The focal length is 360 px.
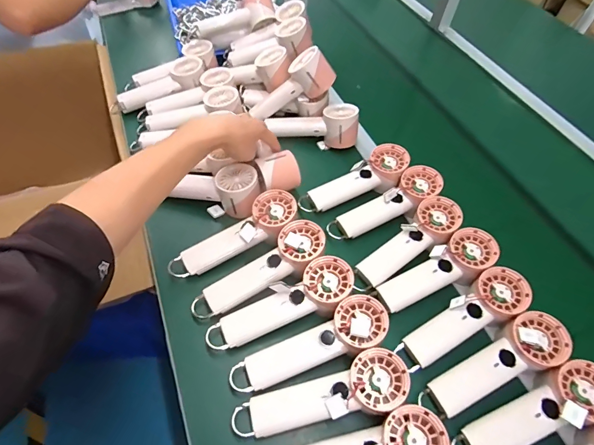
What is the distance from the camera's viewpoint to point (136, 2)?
3.146ft

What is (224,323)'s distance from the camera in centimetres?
44.1

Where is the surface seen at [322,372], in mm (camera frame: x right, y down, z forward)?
(30, 177, 418)

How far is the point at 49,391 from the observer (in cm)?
100.8

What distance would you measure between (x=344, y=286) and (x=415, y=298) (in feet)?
0.356

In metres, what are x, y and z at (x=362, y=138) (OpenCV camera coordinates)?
(0.126, -0.160, 0.676)

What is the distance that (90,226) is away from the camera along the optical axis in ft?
1.106

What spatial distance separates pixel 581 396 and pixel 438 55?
37.57 inches

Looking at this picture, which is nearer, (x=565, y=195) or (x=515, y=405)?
(x=515, y=405)

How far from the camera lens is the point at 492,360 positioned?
1.371 ft

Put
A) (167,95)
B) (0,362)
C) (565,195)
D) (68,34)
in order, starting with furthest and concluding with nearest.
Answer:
1. (68,34)
2. (565,195)
3. (167,95)
4. (0,362)

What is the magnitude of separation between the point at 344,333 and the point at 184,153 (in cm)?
27.6

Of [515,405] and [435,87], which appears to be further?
[435,87]

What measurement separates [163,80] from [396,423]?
697 millimetres

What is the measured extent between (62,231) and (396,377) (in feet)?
1.190

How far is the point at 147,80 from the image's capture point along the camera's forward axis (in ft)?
2.389

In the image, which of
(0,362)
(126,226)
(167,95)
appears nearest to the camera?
(0,362)

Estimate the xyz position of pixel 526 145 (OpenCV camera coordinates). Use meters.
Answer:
(0.594, -0.201, 0.908)

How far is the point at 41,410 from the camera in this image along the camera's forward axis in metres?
1.006

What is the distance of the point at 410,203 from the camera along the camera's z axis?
552mm

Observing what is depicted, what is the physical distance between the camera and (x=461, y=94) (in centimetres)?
103.7

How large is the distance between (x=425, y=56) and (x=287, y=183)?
0.793 metres

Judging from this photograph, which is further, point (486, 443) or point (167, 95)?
point (167, 95)
